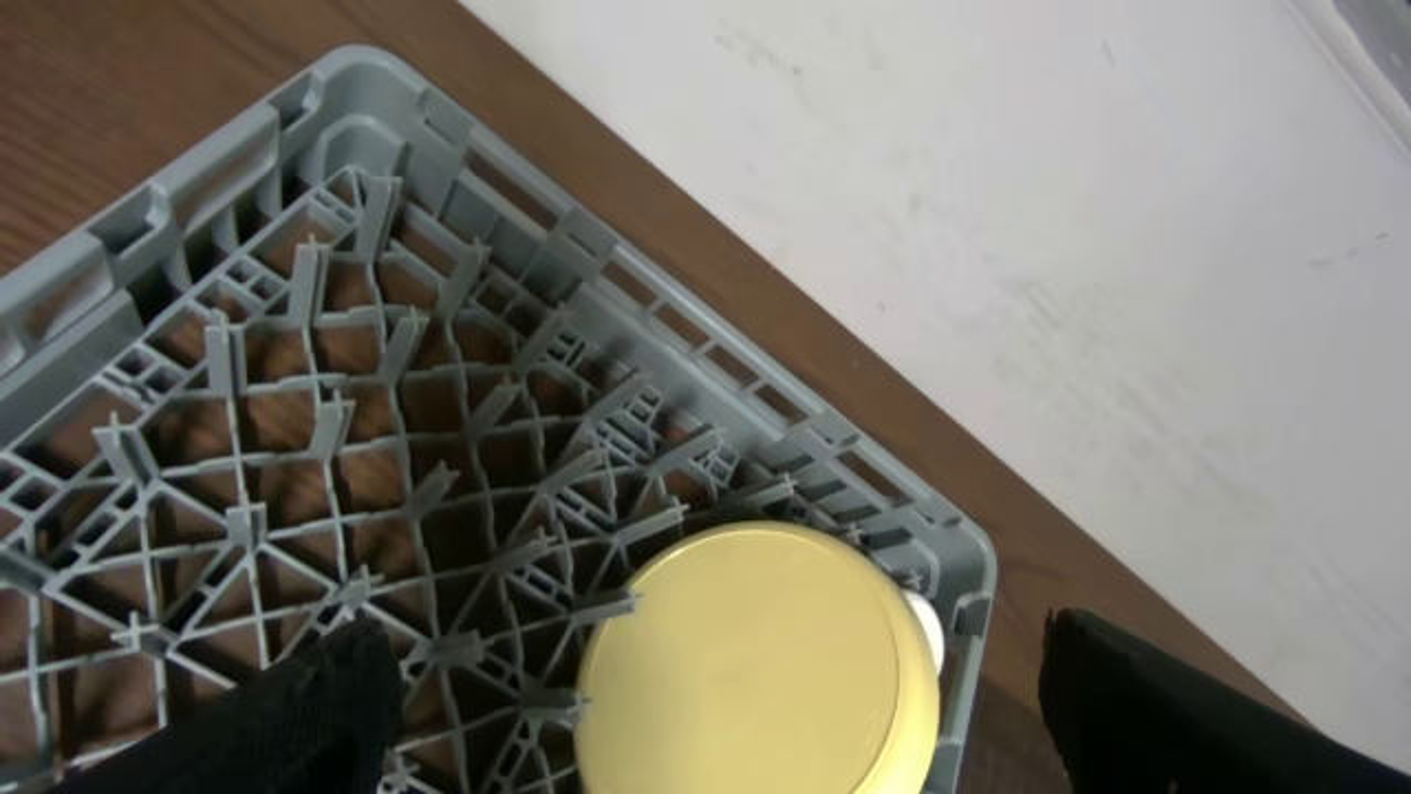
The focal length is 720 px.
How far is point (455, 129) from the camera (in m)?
0.386
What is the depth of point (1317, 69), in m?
0.368
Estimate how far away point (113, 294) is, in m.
0.312
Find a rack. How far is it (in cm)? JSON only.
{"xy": [263, 442], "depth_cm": 36.1}
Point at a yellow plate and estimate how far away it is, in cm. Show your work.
Position in the image: (759, 660)
Edge pixels: (585, 657), (940, 657)
Apparent span = 940 - 585 = 355 px
Real span ≈ 17.6 cm
Depth = focal length · real span / apparent span = 720 · 17.6 / 355 = 35.7 cm
